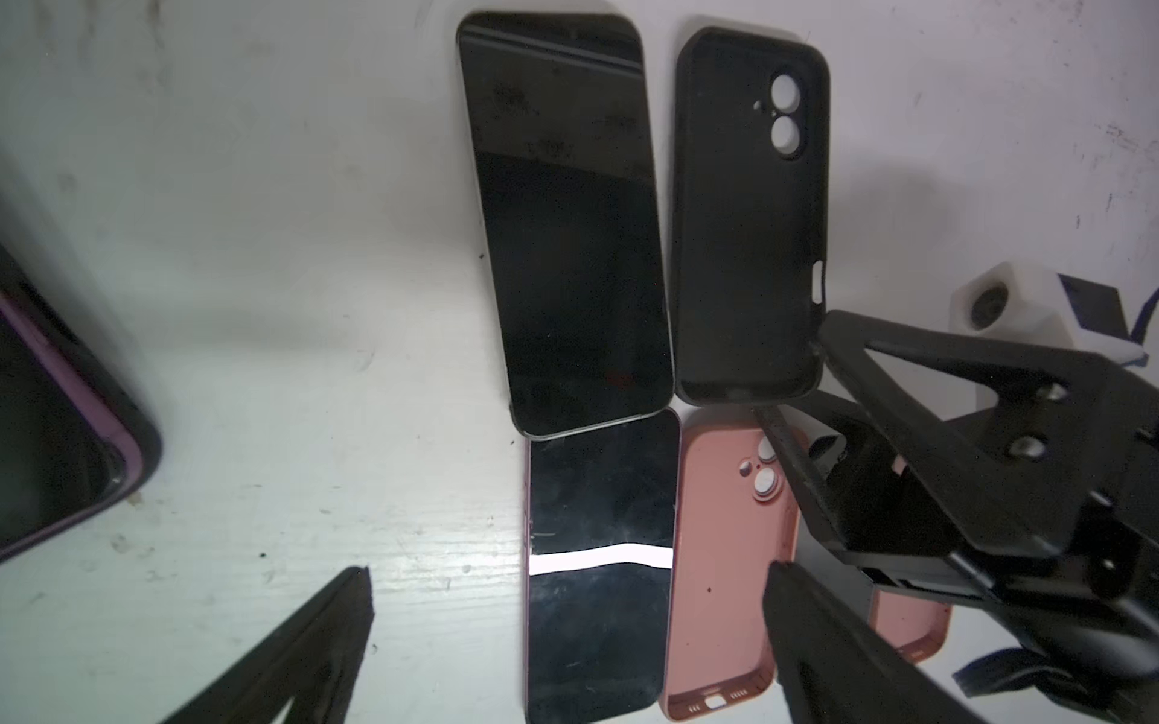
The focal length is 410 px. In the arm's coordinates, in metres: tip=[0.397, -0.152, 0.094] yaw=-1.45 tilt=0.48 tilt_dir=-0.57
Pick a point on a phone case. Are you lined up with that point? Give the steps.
Phone case: at (750, 192)
Going straight down, the gripper lands at: (510, 461)
Offset right in the image ≈ 0.113 m
Offset up in the image ≈ 0.112 m
Image right, in the arm's axes = (cos(yaw), sin(yaw)) = (cos(-1.45), sin(-1.45)) = (0.121, -0.993)
Image up, in the arm's axes = (-sin(yaw), cos(yaw)) = (0.993, 0.121)
Move = offset right × image right + offset up × image up = 0.113 × (0.121, -0.993) + 0.112 × (0.993, 0.121) = (0.125, -0.099) m
Goal = tip + move = (0.397, -0.152) + (0.125, -0.099) = (0.522, -0.251) m
Distance to move = √(0.125² + (-0.099)²) = 0.159 m
Lined up (within 0.02 m)? 0.159 ≥ 0.02, so no
